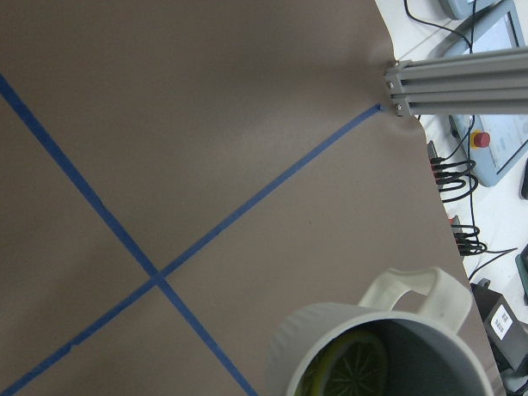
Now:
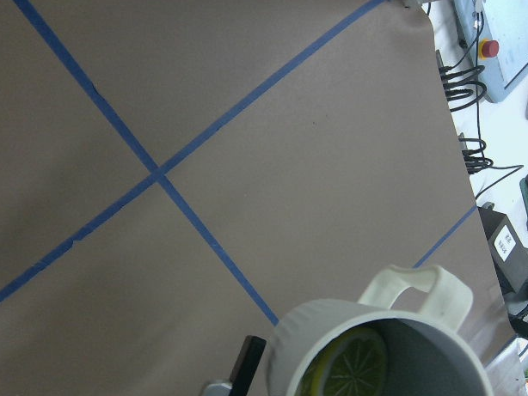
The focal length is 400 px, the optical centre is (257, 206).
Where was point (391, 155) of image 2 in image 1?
[385, 248]
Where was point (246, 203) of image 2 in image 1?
[242, 300]
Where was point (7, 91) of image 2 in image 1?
[20, 210]
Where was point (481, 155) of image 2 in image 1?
[476, 238]
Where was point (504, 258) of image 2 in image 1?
[501, 337]
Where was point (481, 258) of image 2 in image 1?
[476, 341]
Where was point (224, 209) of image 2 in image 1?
[221, 307]
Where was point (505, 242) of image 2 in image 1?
[501, 321]
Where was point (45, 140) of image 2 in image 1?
[52, 252]
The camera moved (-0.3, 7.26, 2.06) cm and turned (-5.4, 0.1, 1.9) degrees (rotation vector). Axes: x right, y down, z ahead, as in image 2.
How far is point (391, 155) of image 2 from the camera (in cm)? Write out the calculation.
In image 1: (385, 248)
Lens distortion: small
Corrected for the turn = (385, 248) rotated by (5.4, -0.1, -1.9) degrees = (384, 206)
Parallax in y = 206 - 155 = 51 px
Pixels from centre = 206 - 206 = 0 px
Depth = (focal length * move down - pixels from centre * move ahead) / parallax = (400 * 7.26 - 0 * 2.06) / 51 = (2904 - 0) / 51 = 2904 / 51 = 56.9 cm
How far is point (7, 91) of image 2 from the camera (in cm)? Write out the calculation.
In image 1: (20, 210)
Lens distortion: small
Corrected for the turn = (20, 210) rotated by (5.4, -0.1, -1.9) degrees = (18, 180)
Parallax in y = 180 - 91 = 89 px
Pixels from centre = 180 - 206 = -26 px
Depth = (focal length * move down - pixels from centre * move ahead) / parallax = (400 * 7.26 - (-26) * 2.06) / 89 = (2904 - (-53.56)) / 89 = 2957.56 / 89 = 33.2 cm
